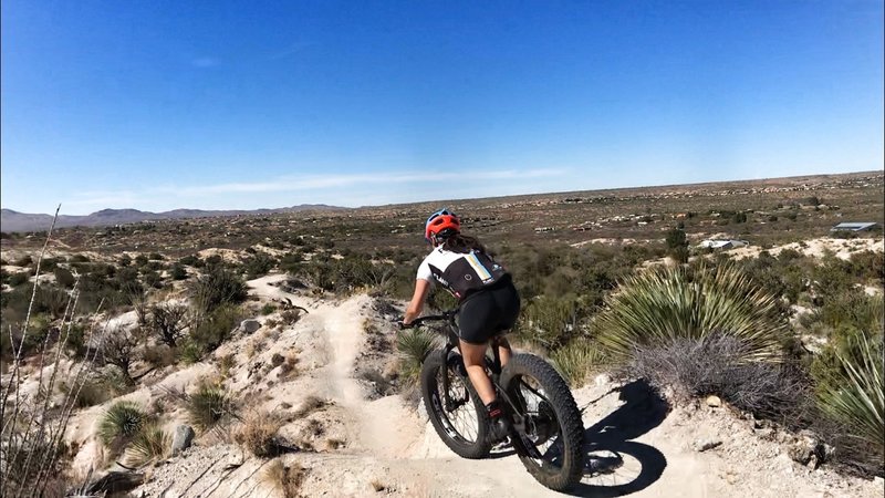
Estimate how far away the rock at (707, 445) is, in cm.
432.8
